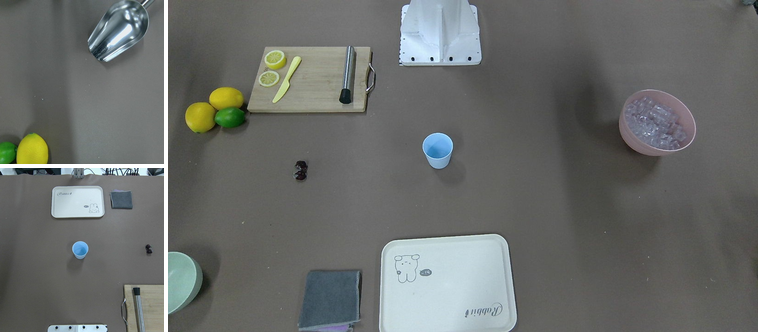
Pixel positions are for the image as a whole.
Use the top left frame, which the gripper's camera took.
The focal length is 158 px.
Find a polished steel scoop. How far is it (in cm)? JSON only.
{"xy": [119, 30], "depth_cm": 35.6}
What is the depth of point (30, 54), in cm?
37.8
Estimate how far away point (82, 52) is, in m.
0.380
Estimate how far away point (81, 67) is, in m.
0.381
